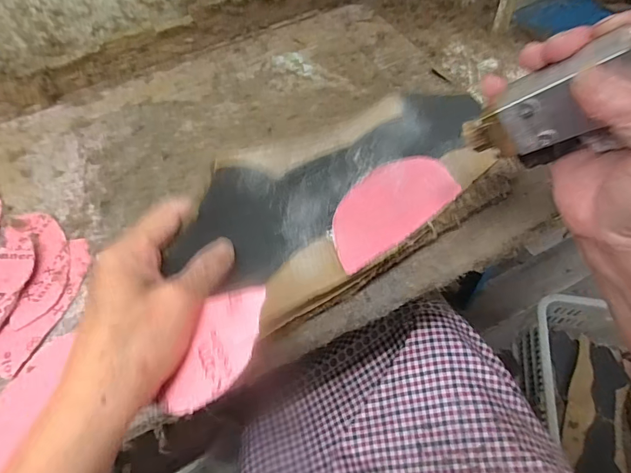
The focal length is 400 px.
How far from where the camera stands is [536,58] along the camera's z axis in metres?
0.235

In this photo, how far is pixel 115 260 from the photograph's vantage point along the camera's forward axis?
0.219 metres

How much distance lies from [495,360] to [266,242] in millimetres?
372

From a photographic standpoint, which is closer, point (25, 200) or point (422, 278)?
point (422, 278)

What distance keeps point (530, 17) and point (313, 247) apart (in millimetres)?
758

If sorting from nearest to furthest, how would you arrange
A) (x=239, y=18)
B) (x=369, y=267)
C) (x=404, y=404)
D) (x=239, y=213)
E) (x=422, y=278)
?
(x=239, y=213) → (x=369, y=267) → (x=422, y=278) → (x=404, y=404) → (x=239, y=18)

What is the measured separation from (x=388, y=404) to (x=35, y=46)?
1.988 feet

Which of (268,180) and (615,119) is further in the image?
(268,180)

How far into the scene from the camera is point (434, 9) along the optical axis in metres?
0.576

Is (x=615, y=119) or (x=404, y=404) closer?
(x=615, y=119)

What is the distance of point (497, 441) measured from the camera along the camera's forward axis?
1.385 feet

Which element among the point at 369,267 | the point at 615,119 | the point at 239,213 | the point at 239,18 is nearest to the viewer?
the point at 615,119

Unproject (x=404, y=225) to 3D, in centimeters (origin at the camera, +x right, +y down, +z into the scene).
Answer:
(7.4, -0.9, 33.8)

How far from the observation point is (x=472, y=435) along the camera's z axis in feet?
1.416

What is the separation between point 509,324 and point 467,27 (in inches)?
30.37

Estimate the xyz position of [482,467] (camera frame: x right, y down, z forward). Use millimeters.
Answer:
(172, 238, 415)

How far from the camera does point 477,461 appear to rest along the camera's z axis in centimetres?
41.9

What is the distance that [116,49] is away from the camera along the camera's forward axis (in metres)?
0.521

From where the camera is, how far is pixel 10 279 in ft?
1.200

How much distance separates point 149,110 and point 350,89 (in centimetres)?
25.2

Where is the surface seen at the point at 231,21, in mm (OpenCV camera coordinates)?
(-117, -298, 561)

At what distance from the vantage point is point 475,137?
268 millimetres

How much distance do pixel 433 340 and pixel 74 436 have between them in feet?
1.315
